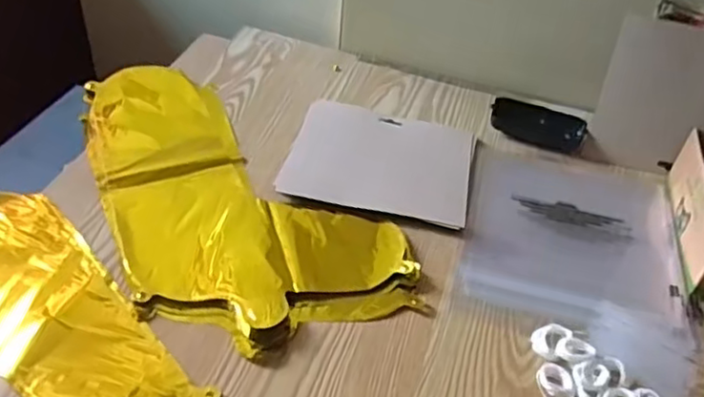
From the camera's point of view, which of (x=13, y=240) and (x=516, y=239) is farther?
(x=516, y=239)

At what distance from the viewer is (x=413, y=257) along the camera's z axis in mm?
613

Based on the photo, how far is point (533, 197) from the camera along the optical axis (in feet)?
2.305

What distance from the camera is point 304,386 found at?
1.664 ft

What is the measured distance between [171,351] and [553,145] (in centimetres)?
50.8

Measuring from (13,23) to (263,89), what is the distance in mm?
672

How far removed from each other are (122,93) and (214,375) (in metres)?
0.409

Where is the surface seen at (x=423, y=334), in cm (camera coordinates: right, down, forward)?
(6.0, 11.6, 55.1)

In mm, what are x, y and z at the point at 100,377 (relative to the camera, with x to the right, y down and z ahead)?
(-191, 136, 491)

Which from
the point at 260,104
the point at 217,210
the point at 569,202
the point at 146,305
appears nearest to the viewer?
the point at 146,305

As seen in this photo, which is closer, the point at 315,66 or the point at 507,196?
the point at 507,196

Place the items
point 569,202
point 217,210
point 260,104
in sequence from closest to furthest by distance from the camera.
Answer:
point 217,210 < point 569,202 < point 260,104

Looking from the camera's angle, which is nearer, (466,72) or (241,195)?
(241,195)

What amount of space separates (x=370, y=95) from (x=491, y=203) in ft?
0.759

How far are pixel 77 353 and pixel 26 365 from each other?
0.123 feet

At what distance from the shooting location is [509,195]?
698mm

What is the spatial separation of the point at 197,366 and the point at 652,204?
0.512m

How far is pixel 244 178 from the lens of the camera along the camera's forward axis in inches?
26.77

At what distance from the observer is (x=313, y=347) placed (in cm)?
53.4

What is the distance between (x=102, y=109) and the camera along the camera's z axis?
748 mm

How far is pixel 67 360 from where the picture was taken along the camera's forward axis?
1.640ft

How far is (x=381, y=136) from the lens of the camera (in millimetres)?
749

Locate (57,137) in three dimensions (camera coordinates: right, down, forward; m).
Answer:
(-0.352, -0.072, 0.775)
